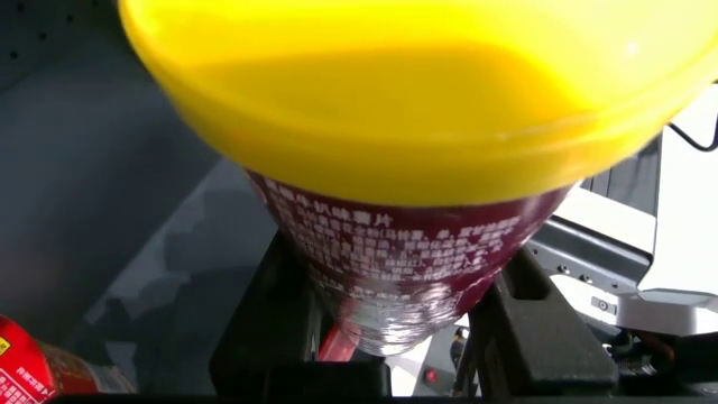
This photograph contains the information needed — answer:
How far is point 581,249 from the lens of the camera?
42.5 cm

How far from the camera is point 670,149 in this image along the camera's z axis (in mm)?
479

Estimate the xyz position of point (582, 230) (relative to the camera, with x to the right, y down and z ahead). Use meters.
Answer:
(0.260, 0.027, 0.423)

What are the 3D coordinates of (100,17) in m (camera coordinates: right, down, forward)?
(-0.214, -0.158, 0.302)

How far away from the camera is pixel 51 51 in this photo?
0.929ft

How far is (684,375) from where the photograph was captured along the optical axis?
0.298 metres

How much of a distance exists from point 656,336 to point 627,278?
82 mm

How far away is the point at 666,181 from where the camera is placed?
18.07 inches

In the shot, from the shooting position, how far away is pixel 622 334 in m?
0.373

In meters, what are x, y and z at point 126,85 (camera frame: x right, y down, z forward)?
(-0.178, -0.094, 0.280)

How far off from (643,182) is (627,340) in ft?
0.680

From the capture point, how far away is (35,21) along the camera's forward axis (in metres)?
0.268

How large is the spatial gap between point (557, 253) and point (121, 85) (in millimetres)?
464

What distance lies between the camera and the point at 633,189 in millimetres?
450

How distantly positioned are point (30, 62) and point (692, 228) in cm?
68.0

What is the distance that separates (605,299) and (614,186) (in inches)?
5.62

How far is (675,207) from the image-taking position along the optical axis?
1.460ft

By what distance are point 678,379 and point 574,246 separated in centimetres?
15.8
